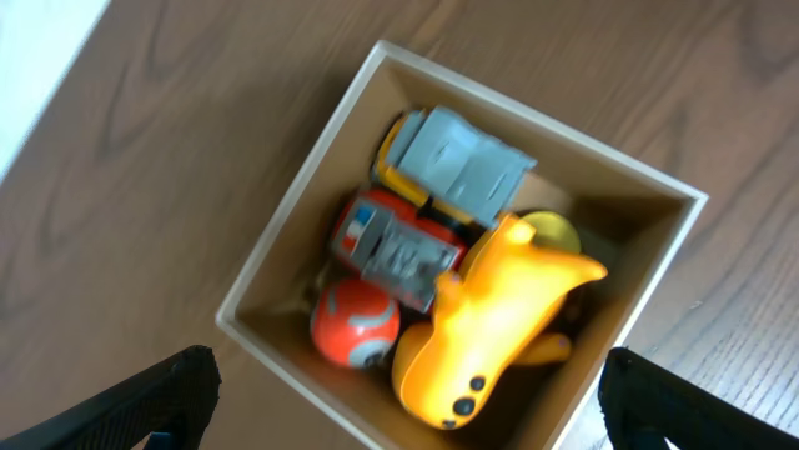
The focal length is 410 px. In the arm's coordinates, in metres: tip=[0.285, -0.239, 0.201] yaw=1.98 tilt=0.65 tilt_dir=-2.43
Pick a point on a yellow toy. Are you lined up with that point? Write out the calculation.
Yellow toy: pixel (501, 299)
Spot straight below the gripper: (452, 326)
Offset right in the picture ~ 0.026 m
Offset up in the picture ~ 0.014 m
Picture right, in the arm's axes = (cos(yaw), sin(yaw)) = (cos(1.98), sin(1.98)) = (-0.398, 0.917)
Picture up, in the arm's axes = (-sin(yaw), cos(yaw)) = (-0.917, -0.398)
Move = offset right * picture right + offset up * picture up = 0.026 * (-0.398, 0.917) + 0.014 * (-0.917, -0.398) = (-0.023, 0.018) m
New position = tip + move = (0.285, -0.239) + (-0.023, 0.018) = (0.262, -0.221) m
Length of the move = sqrt((-0.023)**2 + 0.018**2) = 0.029 m
Lined up (within 0.02 m)? 0.029 >= 0.02, so no
